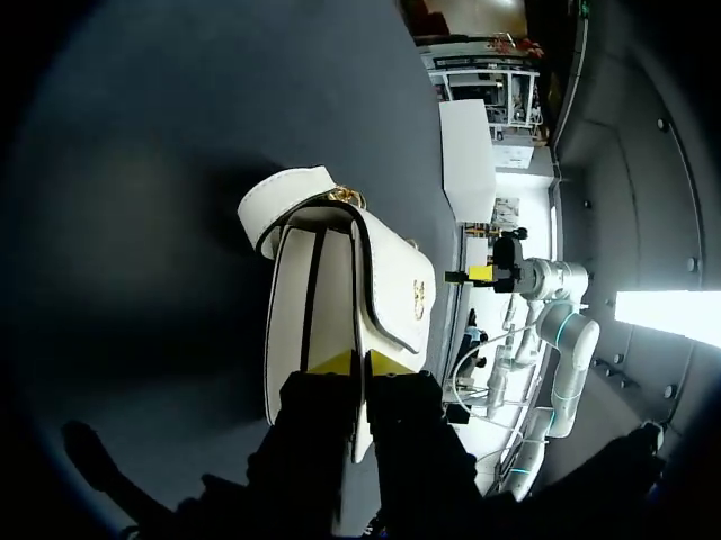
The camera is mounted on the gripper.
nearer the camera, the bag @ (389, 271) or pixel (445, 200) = The bag @ (389, 271).
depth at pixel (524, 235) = 423.2 cm.
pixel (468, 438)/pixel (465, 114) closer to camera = Pixel (465, 114).
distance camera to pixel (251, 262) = 12.4 cm.
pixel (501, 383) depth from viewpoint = 152.8 cm.
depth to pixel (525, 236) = 419.0 cm.
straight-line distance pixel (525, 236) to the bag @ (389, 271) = 542.7 cm.
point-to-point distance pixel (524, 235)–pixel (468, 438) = 456.6 cm.
